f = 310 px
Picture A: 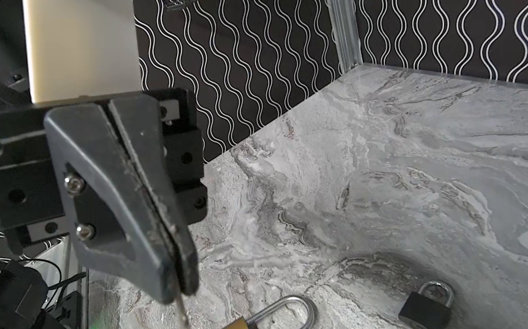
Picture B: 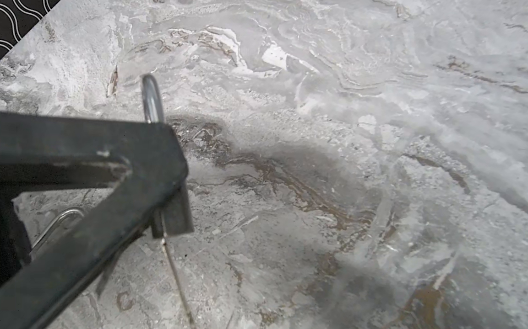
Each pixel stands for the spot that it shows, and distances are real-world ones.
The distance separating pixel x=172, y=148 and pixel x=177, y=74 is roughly 26.1 cm.
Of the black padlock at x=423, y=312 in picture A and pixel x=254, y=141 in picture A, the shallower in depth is the black padlock at x=423, y=312 in picture A.
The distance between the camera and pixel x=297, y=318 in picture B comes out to 17.4 cm.
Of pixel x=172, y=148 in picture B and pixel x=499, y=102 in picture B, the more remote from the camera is pixel x=499, y=102 in picture B.
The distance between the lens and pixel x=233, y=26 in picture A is 66.1 cm.
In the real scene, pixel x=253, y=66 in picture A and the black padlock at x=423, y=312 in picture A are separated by 55.7 cm, point to point.
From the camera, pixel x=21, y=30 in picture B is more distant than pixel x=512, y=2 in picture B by 24.4 cm.
